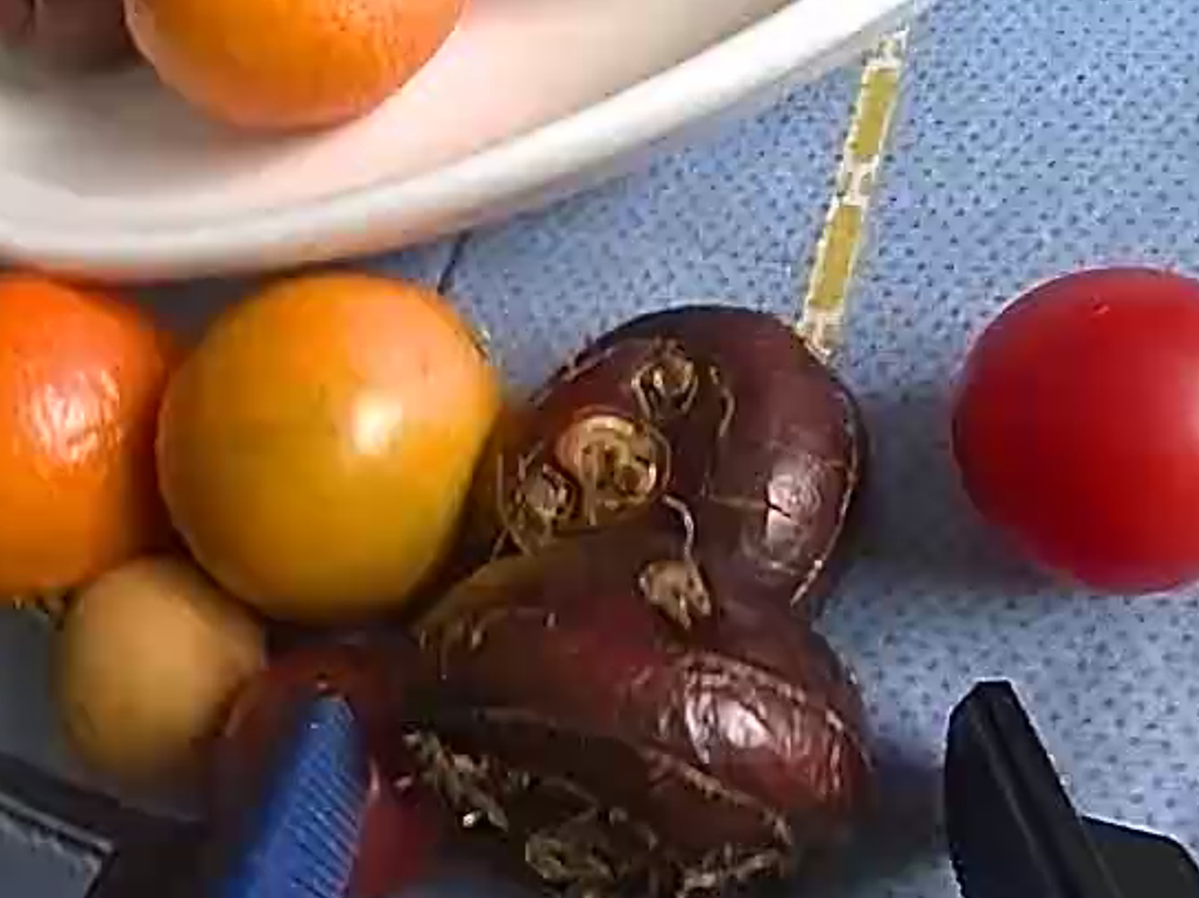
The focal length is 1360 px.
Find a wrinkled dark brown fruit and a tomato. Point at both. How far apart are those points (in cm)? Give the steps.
Wrinkled dark brown fruit: at (716, 413), depth ≈ 13.0 cm
Tomato: at (1120, 404), depth ≈ 11.3 cm
Offset across the image ≈ 3.4 cm
Depth offset = 13.0 - 11.3 = 1.7 cm
Total distance = sqrt(offset across the image^2 + depth offset^2) = sqrt(3.4^2 + 1.7^2) = 3.8 cm
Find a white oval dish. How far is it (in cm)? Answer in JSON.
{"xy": [630, 16], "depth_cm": 17.6}
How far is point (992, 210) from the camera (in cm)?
15.4
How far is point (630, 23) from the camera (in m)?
0.175
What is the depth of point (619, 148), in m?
0.131
